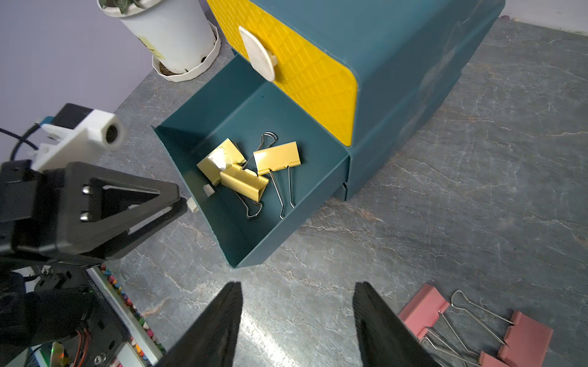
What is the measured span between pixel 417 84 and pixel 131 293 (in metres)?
0.448

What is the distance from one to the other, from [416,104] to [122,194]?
294 mm

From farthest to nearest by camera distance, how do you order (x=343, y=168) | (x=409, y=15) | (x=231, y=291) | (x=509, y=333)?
(x=509, y=333) → (x=343, y=168) → (x=409, y=15) → (x=231, y=291)

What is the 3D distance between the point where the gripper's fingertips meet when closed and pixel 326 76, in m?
0.108

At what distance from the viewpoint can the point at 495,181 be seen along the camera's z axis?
275 mm

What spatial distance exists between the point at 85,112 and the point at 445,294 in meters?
0.432

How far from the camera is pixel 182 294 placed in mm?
301

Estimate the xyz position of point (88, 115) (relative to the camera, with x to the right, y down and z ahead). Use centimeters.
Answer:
(-20.4, -5.8, 20.3)

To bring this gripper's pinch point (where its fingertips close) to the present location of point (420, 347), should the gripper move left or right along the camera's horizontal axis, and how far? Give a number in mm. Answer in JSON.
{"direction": "right", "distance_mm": 35}

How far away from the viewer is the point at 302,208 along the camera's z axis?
0.191m

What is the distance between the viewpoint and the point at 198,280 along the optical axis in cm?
30.3

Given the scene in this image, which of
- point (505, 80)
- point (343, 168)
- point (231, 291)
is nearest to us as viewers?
point (231, 291)

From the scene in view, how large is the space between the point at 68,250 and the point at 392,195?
0.336 metres

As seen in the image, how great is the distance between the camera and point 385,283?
0.259 metres

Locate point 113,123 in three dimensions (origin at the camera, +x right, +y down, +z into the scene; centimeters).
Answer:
(-18.6, -5.3, 21.0)

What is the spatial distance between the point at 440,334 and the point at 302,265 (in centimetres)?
17.0

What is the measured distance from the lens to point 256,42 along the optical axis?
14.7cm

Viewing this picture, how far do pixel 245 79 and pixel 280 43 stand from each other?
153mm

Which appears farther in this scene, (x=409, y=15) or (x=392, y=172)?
(x=392, y=172)

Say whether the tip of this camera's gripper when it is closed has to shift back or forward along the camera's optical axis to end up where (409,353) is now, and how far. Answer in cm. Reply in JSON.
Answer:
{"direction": "back", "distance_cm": 3.9}

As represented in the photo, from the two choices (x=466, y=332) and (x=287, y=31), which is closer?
(x=287, y=31)

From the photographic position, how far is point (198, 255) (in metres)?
0.316

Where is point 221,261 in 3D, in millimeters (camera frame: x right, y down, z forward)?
(-109, 115, 306)

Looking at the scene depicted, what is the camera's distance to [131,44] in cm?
45.2

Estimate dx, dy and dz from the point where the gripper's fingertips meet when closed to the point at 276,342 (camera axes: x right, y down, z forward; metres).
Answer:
(-0.024, 0.141, 0.164)

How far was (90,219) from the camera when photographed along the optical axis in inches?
6.43

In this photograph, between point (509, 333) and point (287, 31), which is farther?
point (509, 333)
